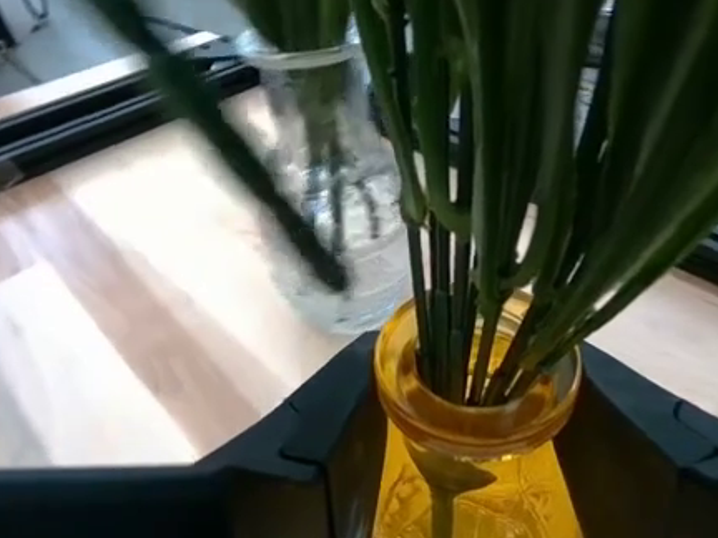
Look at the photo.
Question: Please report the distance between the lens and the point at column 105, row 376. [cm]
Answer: 26.4 centimetres

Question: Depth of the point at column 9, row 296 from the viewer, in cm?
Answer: 31.8 centimetres

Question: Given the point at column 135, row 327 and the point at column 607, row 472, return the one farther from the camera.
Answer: the point at column 135, row 327

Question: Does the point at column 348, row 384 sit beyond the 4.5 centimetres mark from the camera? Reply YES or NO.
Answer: YES

